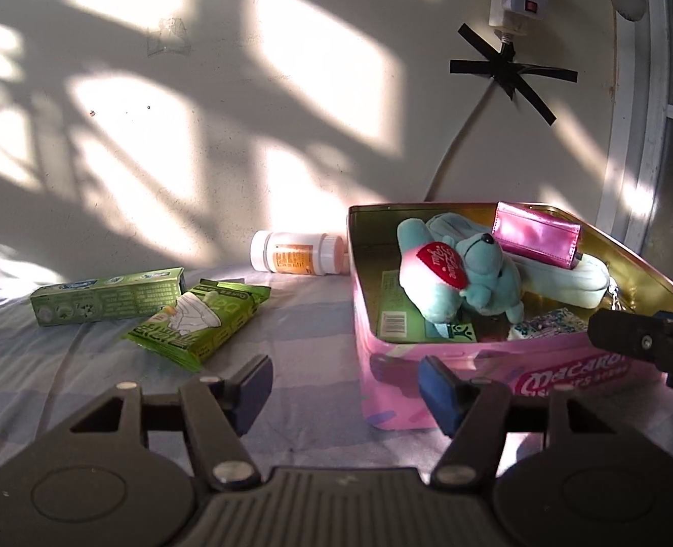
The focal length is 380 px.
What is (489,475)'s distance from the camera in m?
0.059

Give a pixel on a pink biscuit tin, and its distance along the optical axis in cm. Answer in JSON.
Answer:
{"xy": [546, 380], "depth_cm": 21.9}

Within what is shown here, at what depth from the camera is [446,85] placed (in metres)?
0.430

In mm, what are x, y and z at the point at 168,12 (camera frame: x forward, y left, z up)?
(328, 196, 302)

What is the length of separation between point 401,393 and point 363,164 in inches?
12.73

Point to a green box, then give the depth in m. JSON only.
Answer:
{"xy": [108, 297], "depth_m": 0.354}

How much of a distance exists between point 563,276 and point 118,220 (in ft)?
1.737

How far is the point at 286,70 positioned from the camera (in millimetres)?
392

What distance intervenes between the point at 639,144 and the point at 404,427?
2.046 feet

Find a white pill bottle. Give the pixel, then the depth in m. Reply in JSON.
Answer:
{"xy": [298, 252], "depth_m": 0.429}

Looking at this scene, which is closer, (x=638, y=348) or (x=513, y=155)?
(x=638, y=348)

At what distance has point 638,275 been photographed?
30.4 cm

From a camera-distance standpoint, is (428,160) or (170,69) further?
(428,160)

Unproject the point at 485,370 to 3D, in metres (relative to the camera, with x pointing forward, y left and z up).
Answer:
(0.210, -0.090, -0.059)

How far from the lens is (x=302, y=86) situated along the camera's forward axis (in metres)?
0.405

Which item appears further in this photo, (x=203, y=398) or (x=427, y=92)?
(x=427, y=92)

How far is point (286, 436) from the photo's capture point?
23.5 cm

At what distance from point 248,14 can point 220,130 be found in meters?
0.146

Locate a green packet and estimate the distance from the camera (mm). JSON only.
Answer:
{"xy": [199, 318], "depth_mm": 322}

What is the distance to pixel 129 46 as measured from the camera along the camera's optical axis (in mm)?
337

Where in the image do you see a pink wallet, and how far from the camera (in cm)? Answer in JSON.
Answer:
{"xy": [536, 240], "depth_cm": 36.1}

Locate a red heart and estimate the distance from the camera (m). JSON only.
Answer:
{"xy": [460, 273], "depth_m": 0.280}

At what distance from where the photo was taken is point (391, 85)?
0.421 m
